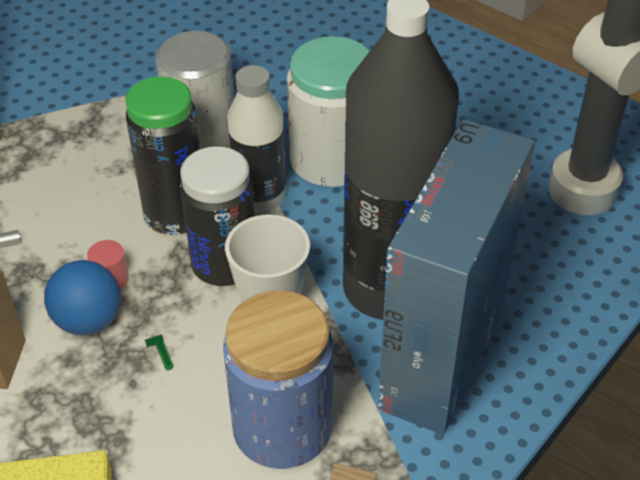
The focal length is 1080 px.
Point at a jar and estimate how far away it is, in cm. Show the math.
Location: (320, 107)
Endpoints: (306, 179), (333, 37)
Apparent size = √((333 - 306)² + (179 - 37)²) = 145 px
Physical size ≈ 14.3 cm
Depth = focal length · physical size / apparent size = 1080 · 14.3 / 145 = 106.5 cm
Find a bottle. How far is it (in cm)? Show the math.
Location: (259, 136)
Endpoints: (230, 140), (283, 138)
Apparent size = √((283 - 230)² + (140 - 138)²) = 53 px
Physical size ≈ 5.0 cm
Depth = focal length · physical size / apparent size = 1080 · 5.0 / 53 = 101.9 cm
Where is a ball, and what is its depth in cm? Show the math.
Location: (82, 297)
Endpoints: (44, 297), (120, 297)
Apparent size = 120 - 44 = 76 px
Physical size ≈ 6.5 cm
Depth = focal length · physical size / apparent size = 1080 · 6.5 / 76 = 92.4 cm
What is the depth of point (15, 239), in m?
1.037
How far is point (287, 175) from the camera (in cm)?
111.0
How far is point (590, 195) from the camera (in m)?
1.045
